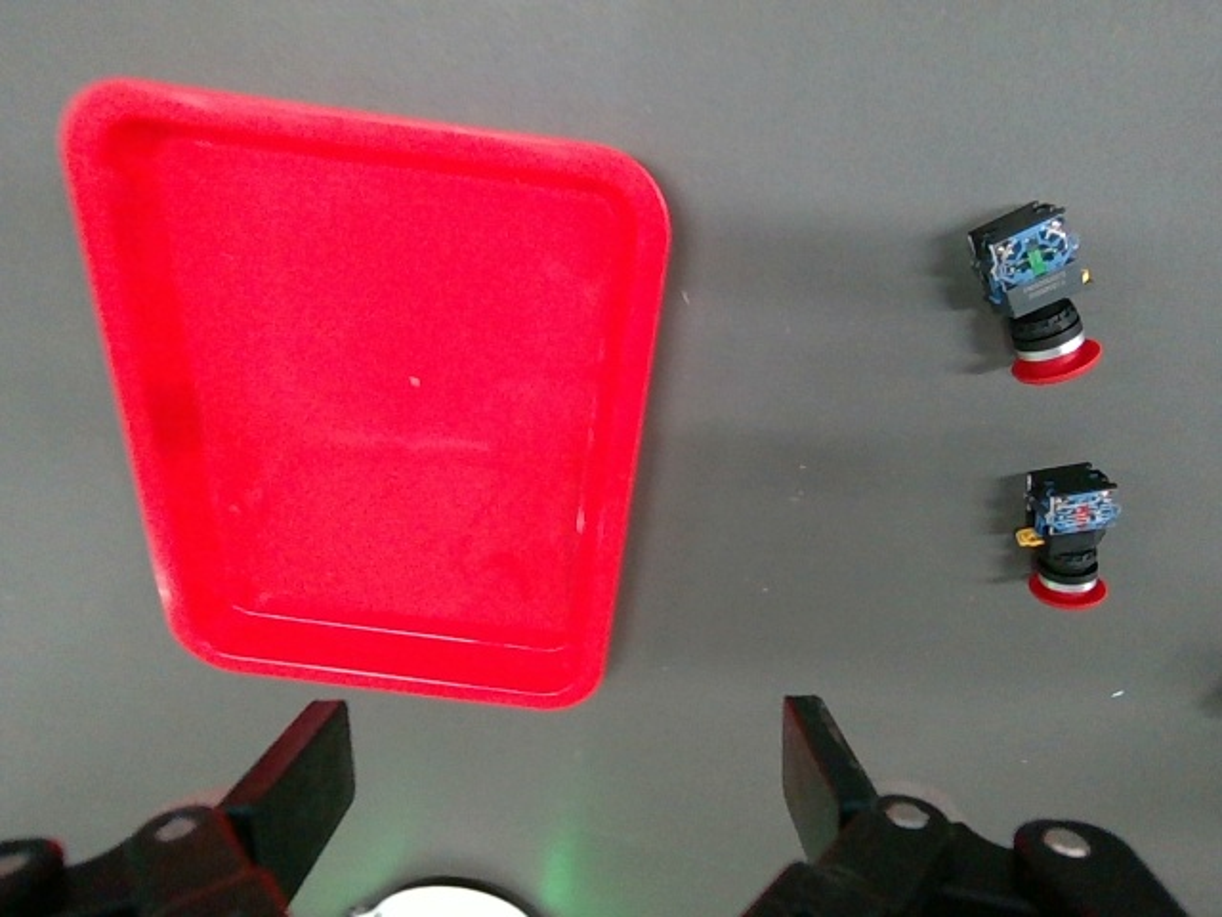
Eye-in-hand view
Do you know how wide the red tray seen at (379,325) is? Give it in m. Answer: 0.266 m
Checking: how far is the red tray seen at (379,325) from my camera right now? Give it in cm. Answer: 37.9 cm
